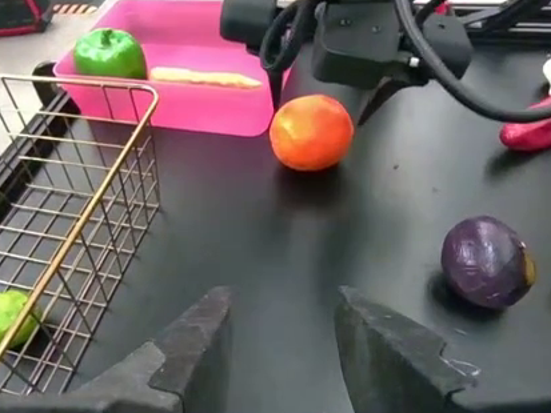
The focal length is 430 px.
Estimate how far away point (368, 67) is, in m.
0.27
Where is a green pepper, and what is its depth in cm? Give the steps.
Position in the image: (110, 52)
Edges: (75, 49), (143, 55)
Size in the image = √((143 - 75)² + (55 - 49)²) = 68 px
Real size ≈ 7.5 cm
Depth = focal length · real size / size in the image = 430 · 7.5 / 68 = 47.4 cm
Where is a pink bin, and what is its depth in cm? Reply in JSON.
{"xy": [171, 24], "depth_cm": 59.0}
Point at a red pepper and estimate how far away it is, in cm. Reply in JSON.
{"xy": [527, 137], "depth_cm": 40.9}
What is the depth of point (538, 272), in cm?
34.4
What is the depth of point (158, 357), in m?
0.07
